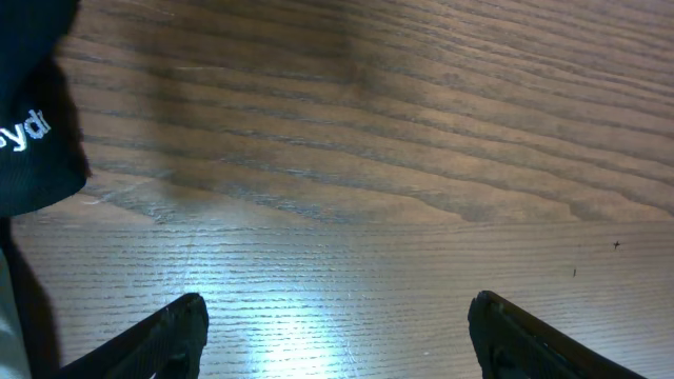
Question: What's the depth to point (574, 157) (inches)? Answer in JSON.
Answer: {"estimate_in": 8.4}

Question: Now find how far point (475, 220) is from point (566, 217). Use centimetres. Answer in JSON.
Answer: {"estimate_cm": 7.0}

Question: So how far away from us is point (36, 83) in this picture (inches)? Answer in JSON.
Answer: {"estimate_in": 4.9}

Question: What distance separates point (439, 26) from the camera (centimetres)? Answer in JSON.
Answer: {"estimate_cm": 17.4}

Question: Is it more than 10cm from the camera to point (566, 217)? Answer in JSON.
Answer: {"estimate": true}

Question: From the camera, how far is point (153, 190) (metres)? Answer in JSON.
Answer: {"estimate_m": 0.150}

